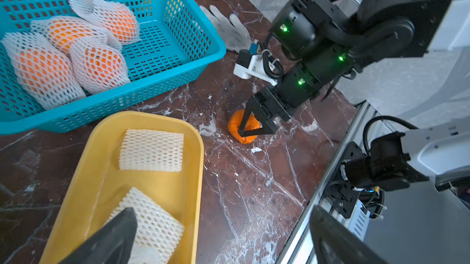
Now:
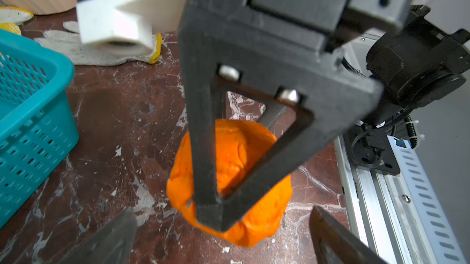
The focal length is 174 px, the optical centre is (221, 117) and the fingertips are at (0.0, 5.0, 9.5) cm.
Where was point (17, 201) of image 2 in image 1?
[165, 89]
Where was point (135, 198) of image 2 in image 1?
[208, 123]
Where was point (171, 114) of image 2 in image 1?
[242, 96]
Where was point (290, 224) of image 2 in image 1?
[271, 190]
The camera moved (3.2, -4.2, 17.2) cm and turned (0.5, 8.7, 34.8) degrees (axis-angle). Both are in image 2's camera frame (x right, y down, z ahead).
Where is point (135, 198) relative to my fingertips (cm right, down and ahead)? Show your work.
Same point in image 1: (208, 123)
Lens distortion: small, but non-square pixels can throw off triangulation
Estimated depth ≈ 20.6 cm
Right of the camera ≈ -10.3 cm
Down from the camera ≈ 9.0 cm
From the fingertips = (right, down, depth) − fingertips = (-10.3, 9.0, 20.6) − (0.0, 5.0, 9.5) = (-10.3, 4.0, 11.1) cm
Would the fingertips close on that exact spot? no
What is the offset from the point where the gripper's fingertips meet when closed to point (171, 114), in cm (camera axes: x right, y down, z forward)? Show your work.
Same point in image 1: (242, 96)
Lens distortion: small
Corrected for the turn = (242, 96) rotated by (-0.5, -8.7, -34.8) degrees = (202, 97)
Parallax in x = 202 − 171 = 31 px
Pixels from centre = 202 − 221 = -19 px
Depth = (focal length × move right − pixels from centre × move ahead) ÷ parallax = (174 × 3.2 − (-19) × 17.2) ÷ 31 = (556.8 − (-326.8)) ÷ 31 = 883.6 ÷ 31 = 28.5 cm
Right of the camera = (x − centre x) × depth ÷ focal length = (171 − 221) × 28.5 ÷ 174 = -8.2 cm
Down from the camera = (y − centre y) × depth ÷ focal length = (114 − 117) × 28.5 ÷ 174 = -0.5 cm
From the fingertips = (right, down, depth) − fingertips = (-8.2, -0.5, 28.5) − (0.0, 5.0, 9.5) = (-8.2, -5.5, 19.0) cm
Would the fingertips close on that exact spot? no
